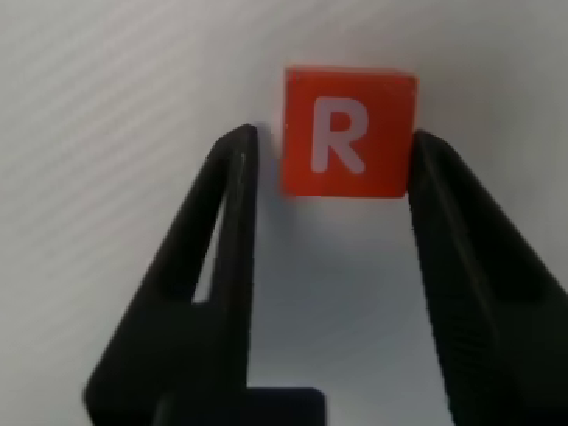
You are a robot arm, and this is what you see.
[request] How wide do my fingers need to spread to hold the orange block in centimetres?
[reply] 2.9 centimetres
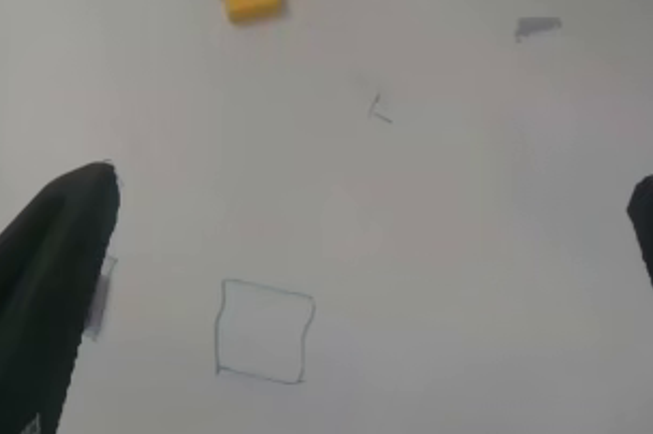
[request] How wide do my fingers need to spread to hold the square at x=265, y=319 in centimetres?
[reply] 4.8 centimetres
